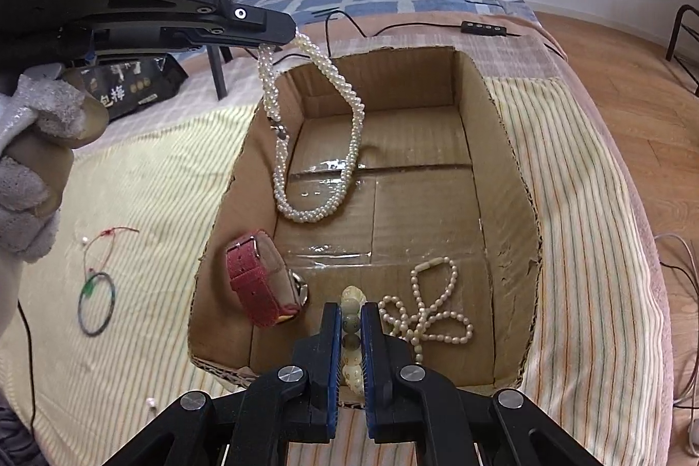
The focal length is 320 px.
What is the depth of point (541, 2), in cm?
105.6
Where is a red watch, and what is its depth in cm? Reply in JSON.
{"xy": [272, 293], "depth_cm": 16.0}
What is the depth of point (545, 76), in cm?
28.7
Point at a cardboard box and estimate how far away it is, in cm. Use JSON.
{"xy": [438, 186], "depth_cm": 23.1}
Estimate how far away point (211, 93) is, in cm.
42.3
